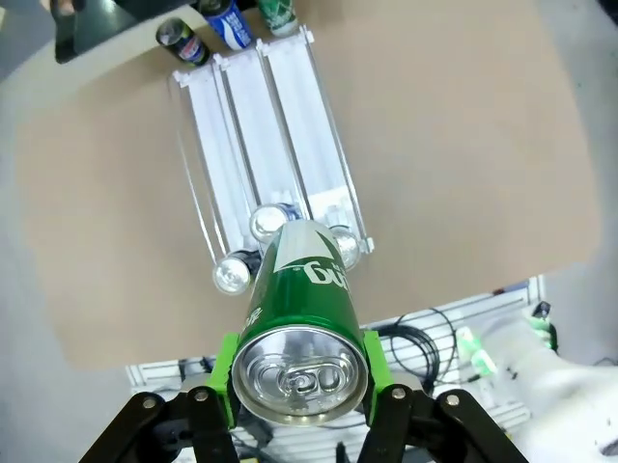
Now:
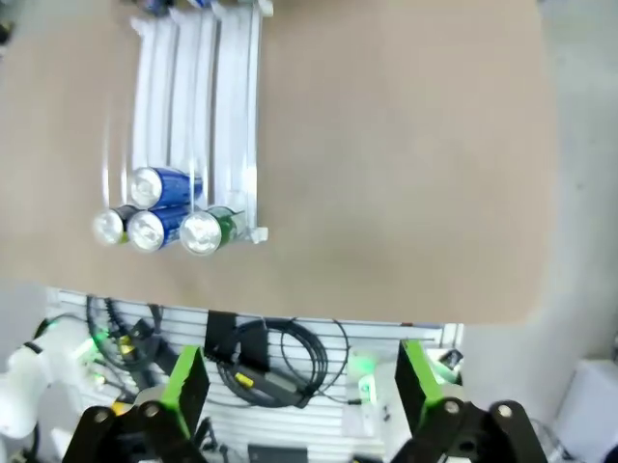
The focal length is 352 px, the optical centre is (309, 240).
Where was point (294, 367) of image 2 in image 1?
[408, 367]
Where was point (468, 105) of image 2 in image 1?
[505, 82]
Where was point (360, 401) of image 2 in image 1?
[478, 376]
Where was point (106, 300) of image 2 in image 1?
[202, 362]
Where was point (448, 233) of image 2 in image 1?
[523, 196]
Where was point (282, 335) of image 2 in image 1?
[391, 340]
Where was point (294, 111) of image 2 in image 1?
[366, 124]
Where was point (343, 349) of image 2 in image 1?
[449, 335]
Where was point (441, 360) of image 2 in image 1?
[534, 314]
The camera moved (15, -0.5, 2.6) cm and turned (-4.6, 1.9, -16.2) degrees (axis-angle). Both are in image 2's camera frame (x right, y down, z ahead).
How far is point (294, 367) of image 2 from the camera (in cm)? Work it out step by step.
In image 1: (408, 367)
Lens distortion: too large to triangulate
Depth: about 72.5 cm
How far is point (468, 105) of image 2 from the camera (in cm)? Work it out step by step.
In image 1: (505, 82)
Lens distortion: too large to triangulate
Depth: about 46.9 cm
